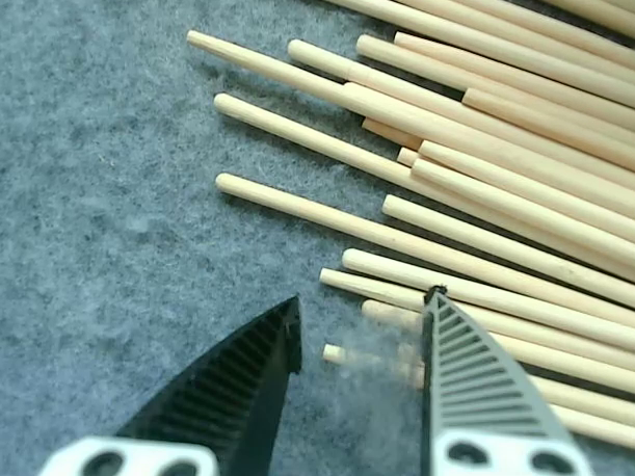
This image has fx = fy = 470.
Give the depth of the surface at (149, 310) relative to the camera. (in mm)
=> It's about 141 millimetres away.
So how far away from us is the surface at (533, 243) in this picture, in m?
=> Approximately 0.136 metres.
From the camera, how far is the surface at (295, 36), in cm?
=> The surface at (295, 36) sits about 14.6 centimetres away.
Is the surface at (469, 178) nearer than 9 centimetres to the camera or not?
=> No
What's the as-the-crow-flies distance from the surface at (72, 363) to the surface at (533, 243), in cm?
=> Around 14.1 centimetres.
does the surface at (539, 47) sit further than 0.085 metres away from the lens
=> Yes
